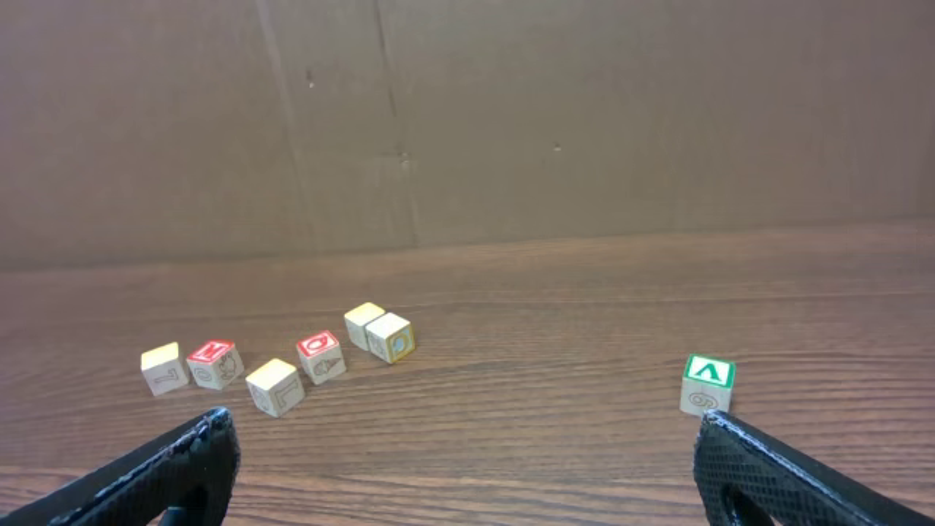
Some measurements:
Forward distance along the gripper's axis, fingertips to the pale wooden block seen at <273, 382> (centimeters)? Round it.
Around 23 cm
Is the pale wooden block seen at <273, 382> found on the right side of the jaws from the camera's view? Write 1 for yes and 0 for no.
0
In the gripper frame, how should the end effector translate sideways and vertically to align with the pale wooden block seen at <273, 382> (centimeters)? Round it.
15 cm left and 17 cm down
